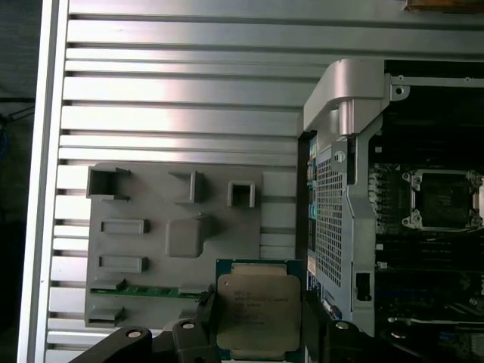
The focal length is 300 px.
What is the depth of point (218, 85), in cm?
39.8
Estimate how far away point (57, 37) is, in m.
0.40
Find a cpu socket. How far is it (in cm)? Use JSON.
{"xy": [444, 196], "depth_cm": 36.1}
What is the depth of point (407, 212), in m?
0.36
